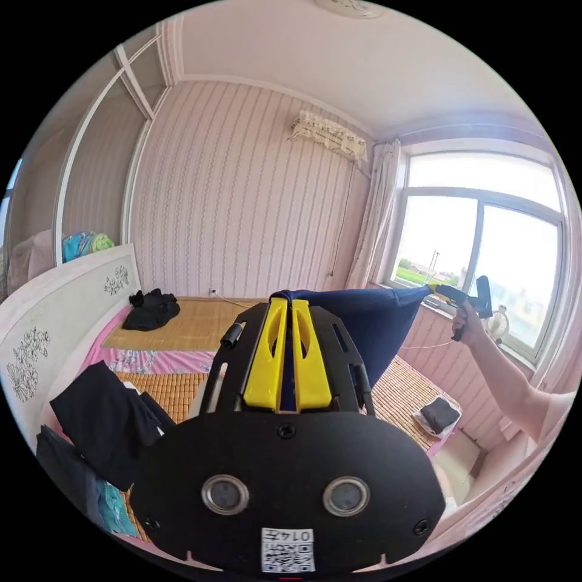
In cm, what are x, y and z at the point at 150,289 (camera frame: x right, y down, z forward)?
(-142.5, -7.1, 132.8)

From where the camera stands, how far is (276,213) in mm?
1602

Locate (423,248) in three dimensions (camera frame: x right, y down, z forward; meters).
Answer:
(1.631, -0.604, 1.749)

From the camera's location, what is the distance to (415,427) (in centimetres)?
64.5

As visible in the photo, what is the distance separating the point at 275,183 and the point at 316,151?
0.60 meters

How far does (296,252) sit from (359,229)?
993 millimetres

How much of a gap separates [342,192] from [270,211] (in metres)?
0.92

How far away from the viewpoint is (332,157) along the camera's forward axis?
150.5cm

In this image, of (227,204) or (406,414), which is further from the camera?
(227,204)

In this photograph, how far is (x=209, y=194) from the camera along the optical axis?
1.26 meters

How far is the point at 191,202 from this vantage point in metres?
1.21

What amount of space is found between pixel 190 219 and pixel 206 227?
0.557ft

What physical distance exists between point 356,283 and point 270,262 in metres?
1.25

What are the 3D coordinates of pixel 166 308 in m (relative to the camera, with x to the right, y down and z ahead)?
(-0.993, 0.094, 1.106)

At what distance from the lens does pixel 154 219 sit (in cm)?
110.2

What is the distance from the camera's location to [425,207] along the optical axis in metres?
1.62

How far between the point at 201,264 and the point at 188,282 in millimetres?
230

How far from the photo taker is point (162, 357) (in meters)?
0.68

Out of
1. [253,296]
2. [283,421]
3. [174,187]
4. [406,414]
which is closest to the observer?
[283,421]

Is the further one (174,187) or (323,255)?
(323,255)

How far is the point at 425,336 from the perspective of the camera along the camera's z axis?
1.55 m

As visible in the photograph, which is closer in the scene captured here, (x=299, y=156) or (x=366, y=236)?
(x=299, y=156)

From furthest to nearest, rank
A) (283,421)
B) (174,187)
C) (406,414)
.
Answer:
(174,187)
(406,414)
(283,421)
